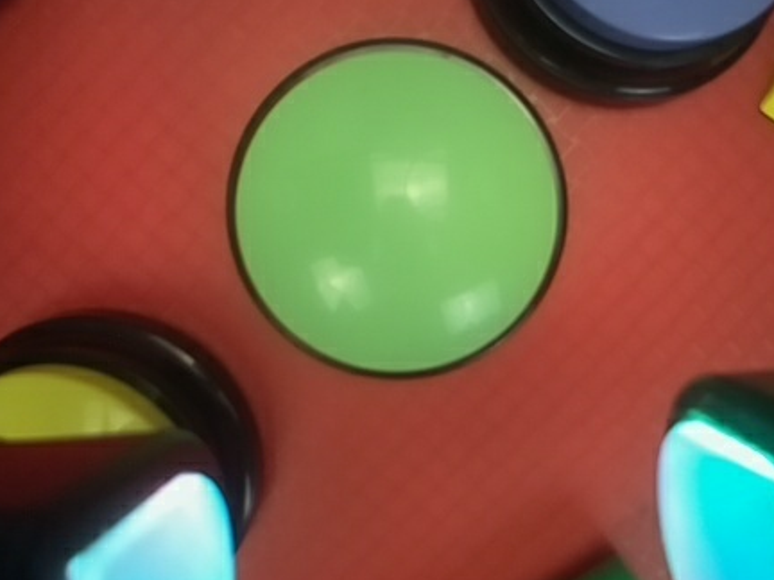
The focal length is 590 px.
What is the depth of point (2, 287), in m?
0.154
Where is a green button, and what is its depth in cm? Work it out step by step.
Position in the image: (398, 210)
Edges: (232, 207), (563, 207)
Size in pixels = 563 - 232 = 331 px
Actual size ≈ 7.3 cm
Depth = focal length * actual size / size in pixels = 590 * 7.3 / 331 = 13.0 cm
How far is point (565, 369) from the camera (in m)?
0.169
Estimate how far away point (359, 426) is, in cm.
16.5
